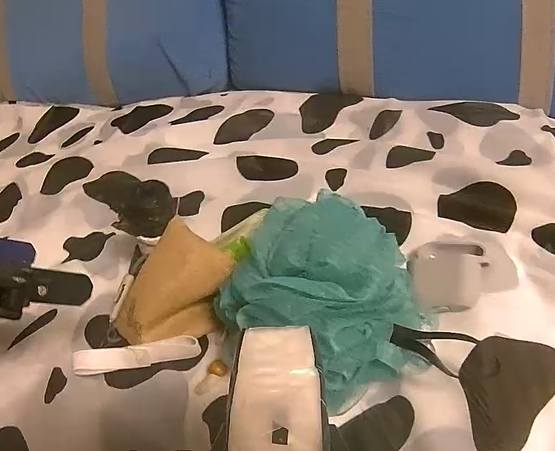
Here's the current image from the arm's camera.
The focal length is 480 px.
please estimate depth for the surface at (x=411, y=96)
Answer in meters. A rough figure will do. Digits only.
0.58
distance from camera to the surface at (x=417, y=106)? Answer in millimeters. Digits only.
571
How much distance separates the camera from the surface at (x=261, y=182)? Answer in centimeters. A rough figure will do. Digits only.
49
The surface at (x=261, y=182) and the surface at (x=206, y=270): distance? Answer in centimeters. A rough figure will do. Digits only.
18
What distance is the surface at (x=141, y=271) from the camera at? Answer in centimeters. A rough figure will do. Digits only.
34
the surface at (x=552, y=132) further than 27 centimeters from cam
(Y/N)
Y.
